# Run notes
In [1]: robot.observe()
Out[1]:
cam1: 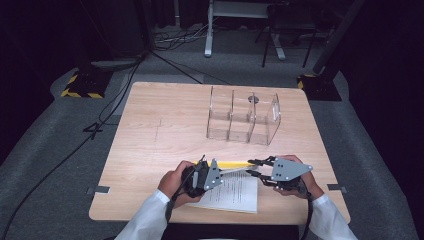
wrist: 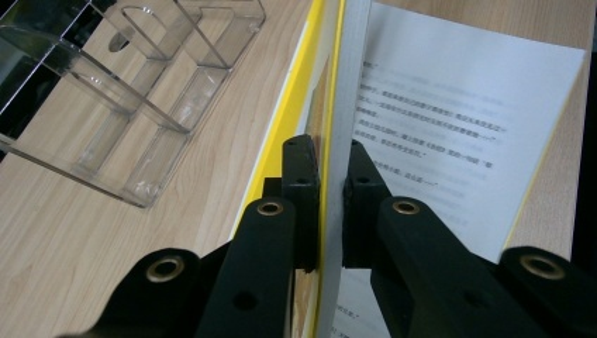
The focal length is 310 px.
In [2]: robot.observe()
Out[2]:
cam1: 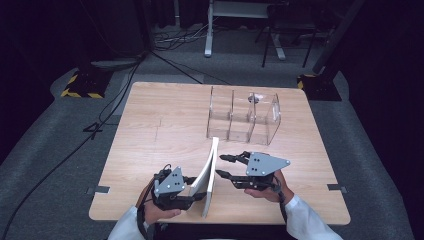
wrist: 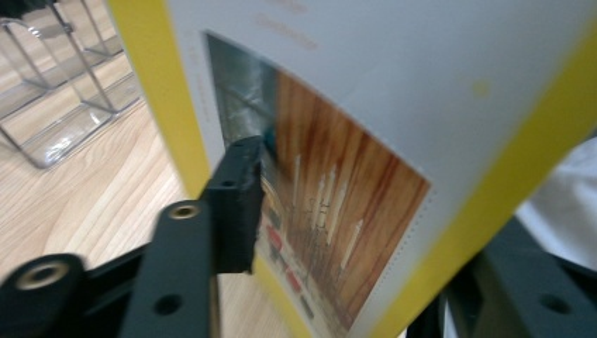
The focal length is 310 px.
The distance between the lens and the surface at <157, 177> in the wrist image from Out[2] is 25 centimetres.
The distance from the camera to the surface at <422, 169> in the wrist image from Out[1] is 21 centimetres.
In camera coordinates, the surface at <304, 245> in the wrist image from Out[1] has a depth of 9 centimetres.
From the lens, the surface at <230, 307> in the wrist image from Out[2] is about 19 centimetres away.
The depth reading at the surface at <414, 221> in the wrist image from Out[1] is 7 centimetres.
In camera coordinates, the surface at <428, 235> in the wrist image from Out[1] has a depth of 7 centimetres.
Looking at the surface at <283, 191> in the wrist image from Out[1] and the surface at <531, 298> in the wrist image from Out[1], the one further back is the surface at <283, 191> in the wrist image from Out[1].
